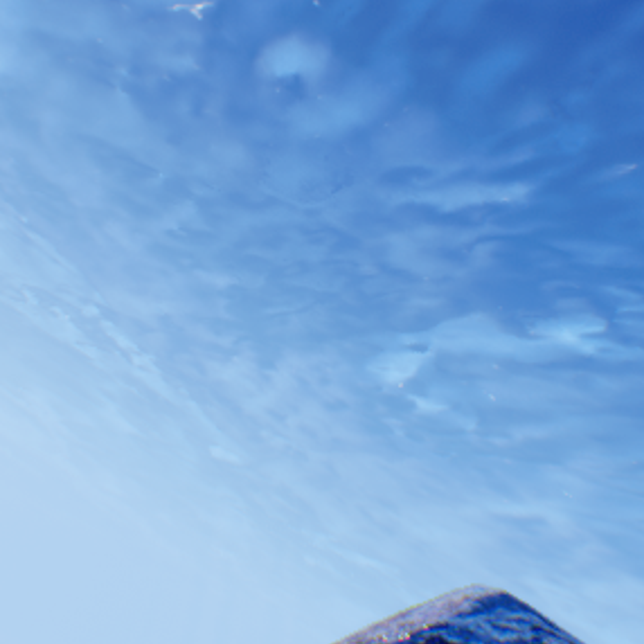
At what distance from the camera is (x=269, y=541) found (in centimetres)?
4767

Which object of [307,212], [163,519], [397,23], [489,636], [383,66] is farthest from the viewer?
[163,519]

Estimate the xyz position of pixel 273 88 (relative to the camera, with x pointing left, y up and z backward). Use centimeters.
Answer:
(88, 417, -1231)

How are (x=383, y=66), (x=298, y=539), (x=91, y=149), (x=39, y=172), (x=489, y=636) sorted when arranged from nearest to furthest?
1. (x=489, y=636)
2. (x=383, y=66)
3. (x=91, y=149)
4. (x=39, y=172)
5. (x=298, y=539)

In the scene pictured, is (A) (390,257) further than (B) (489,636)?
Yes

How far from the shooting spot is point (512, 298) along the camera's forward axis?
14.7 metres

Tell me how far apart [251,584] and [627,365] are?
5928 cm

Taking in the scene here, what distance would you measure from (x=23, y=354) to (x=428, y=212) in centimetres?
2898

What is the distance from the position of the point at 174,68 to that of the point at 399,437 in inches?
566

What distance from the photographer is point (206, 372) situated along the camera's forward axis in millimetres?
26416

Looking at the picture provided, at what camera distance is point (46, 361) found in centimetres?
3548

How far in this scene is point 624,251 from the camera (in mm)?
12276

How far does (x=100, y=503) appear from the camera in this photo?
71.3 m

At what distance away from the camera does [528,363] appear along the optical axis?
16.6 metres

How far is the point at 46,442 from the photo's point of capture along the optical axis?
184 feet

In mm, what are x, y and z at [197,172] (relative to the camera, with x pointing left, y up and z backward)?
(2810, 3386, -15562)

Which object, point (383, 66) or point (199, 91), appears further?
point (199, 91)

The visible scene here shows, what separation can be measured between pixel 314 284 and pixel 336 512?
1921 centimetres

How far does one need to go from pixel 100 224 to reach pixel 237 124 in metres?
7.90

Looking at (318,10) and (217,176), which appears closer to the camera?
(318,10)

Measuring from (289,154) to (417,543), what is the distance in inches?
912

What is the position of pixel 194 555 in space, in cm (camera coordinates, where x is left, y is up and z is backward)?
(1215, -2115, -7003)

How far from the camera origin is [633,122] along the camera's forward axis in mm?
10021
